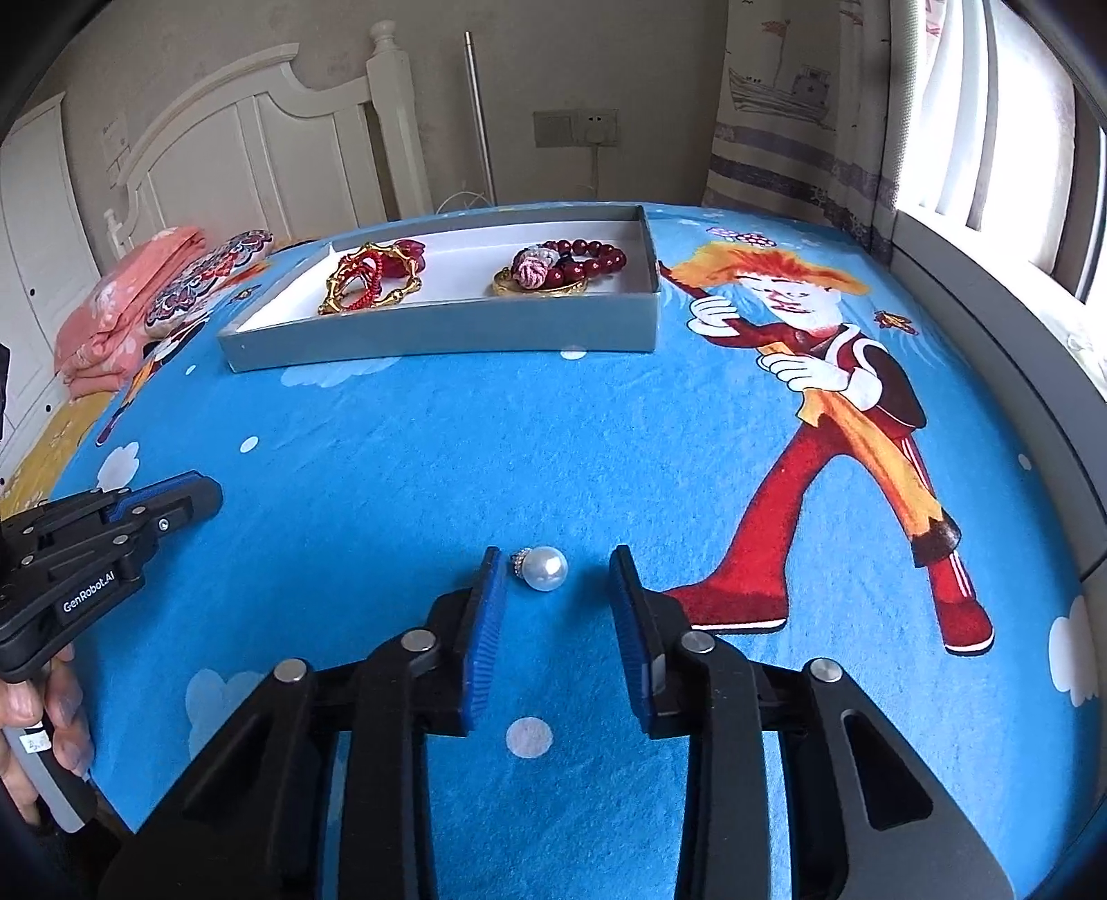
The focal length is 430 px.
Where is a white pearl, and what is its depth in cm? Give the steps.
Location: (544, 570)
Edges: (521, 560), (567, 576)
Size in pixels = √((567 - 521)² + (576 - 560)²) = 49 px
Real size ≈ 1.4 cm
Depth = focal length × real size / size in pixels = 430 × 1.4 / 49 = 12.3 cm
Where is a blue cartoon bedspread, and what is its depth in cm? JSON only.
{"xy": [371, 479], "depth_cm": 16.6}
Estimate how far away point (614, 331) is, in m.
0.198
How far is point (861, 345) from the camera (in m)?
0.204
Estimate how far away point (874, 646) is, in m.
0.100
